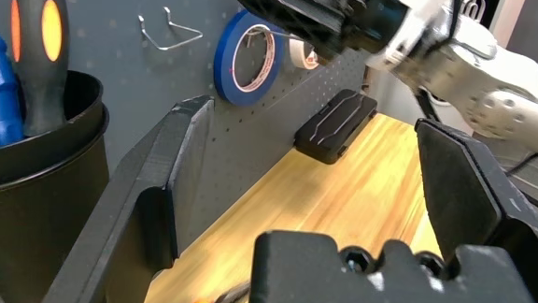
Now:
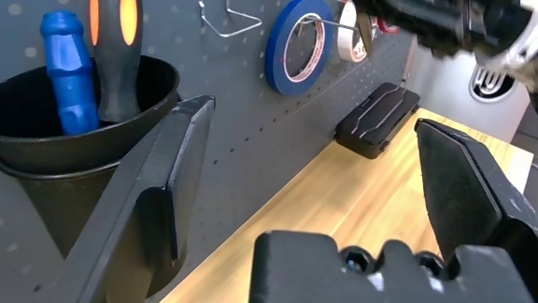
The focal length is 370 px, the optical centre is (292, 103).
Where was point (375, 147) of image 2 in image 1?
[333, 152]
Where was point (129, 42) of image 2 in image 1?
[53, 58]
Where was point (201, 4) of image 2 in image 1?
[140, 18]
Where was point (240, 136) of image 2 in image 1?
hidden
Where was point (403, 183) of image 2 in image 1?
[360, 187]
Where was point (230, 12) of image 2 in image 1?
[172, 25]
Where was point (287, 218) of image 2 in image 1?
[246, 226]
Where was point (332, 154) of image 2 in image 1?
[291, 161]
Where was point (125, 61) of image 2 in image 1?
[50, 76]
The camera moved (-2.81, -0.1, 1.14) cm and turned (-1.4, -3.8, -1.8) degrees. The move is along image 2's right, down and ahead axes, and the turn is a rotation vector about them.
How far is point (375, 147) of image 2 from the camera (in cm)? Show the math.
Match in image 1: (333, 152)
Lens distortion: small
With the camera's turn undone = (333, 152) rotated by (1.4, 3.8, 1.8) degrees = (356, 145)
Disparity in x = 356 - 375 = -19 px
Pixels from centre = 356 - 292 = 64 px
Depth = (focal length * move right - pixels from centre * move ahead) / disparity = (370 * (-2.81) - 64 * 1.14) / (-19) = (-1039.7 - 72.96) / (-19) = -1112.66 / (-19) = 58.6 cm
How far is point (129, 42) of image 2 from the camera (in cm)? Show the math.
Match in image 1: (53, 58)
Lens distortion: small
With the camera's turn undone = (53, 58) rotated by (1.4, 3.8, 1.8) degrees = (87, 44)
Disparity in x = 87 - 129 = -42 px
Pixels from centre = 87 - 292 = -205 px
Depth = (focal length * move right - pixels from centre * move ahead) / disparity = (370 * (-2.81) - (-205) * 1.14) / (-42) = (-1039.7 - (-233.7)) / (-42) = -806 / (-42) = 19.2 cm
